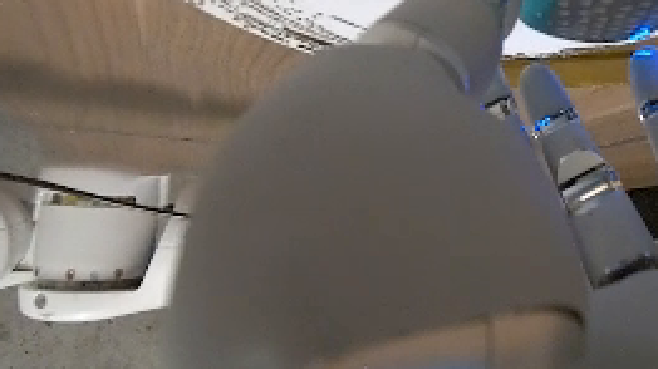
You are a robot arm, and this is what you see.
The actual distance between the point at (91, 134) and the point at (94, 111) is close to 106 millimetres.
In camera coordinates, the point at (94, 111) has a depth of 498 millimetres.
Comparing the point at (91, 134) and the point at (219, 89), the smaller distance from the camera belongs to the point at (219, 89).
The nearer to the camera, of the point at (116, 86) and the point at (59, 131), is the point at (116, 86).
